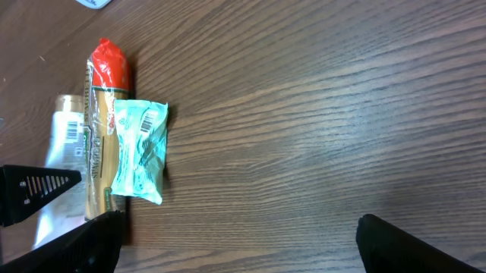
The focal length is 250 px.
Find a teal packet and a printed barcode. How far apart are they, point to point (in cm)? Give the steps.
Teal packet: at (140, 114), depth ≈ 30.1 cm
Printed barcode: at (146, 128), depth ≈ 29.5 cm
Difference across the image ≈ 1.9 cm
Depth difference = 30.1 - 29.5 = 0.6 cm
Distance = √(difference across the image² + depth difference²) = √(1.9² + 0.6²) = 2.0 cm
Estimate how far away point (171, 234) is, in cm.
31.4
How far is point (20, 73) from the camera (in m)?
0.522
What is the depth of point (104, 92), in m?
0.319
